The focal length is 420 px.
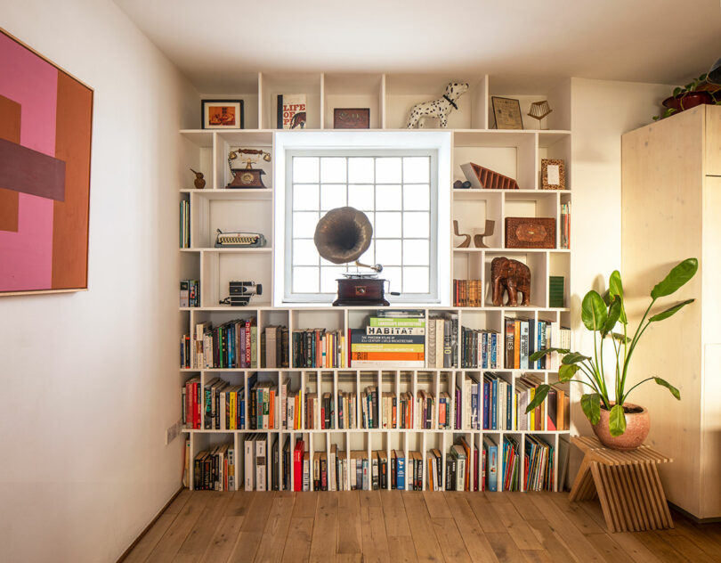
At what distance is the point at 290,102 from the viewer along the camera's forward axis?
285 cm

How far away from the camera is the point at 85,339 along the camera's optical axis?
1808 millimetres

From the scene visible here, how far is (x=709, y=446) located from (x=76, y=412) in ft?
10.3

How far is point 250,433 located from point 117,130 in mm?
2042

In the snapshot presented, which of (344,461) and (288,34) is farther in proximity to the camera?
(344,461)

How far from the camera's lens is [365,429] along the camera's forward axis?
2.78 metres

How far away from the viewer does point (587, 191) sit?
2.84m

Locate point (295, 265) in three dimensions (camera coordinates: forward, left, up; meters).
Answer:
(3.21, 0.49, 0.12)

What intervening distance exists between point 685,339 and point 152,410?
3.04m

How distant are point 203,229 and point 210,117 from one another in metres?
0.75

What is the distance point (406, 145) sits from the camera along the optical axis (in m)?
3.08

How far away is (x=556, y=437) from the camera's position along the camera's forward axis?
9.07ft

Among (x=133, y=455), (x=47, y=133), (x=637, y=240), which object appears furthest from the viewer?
(x=637, y=240)

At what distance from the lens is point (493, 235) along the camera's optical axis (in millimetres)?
2951

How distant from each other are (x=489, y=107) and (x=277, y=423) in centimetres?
257

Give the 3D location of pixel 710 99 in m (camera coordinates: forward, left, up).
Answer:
(2.46, -2.03, 1.06)

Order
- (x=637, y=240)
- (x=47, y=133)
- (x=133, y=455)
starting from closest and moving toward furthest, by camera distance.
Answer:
(x=47, y=133)
(x=133, y=455)
(x=637, y=240)

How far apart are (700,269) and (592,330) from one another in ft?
2.11

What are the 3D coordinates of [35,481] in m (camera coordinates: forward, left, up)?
(1.51, 1.16, -0.71)

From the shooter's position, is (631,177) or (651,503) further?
(631,177)

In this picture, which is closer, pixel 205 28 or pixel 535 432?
pixel 205 28

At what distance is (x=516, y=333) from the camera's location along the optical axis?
2764 millimetres

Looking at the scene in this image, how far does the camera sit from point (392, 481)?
2.82 metres
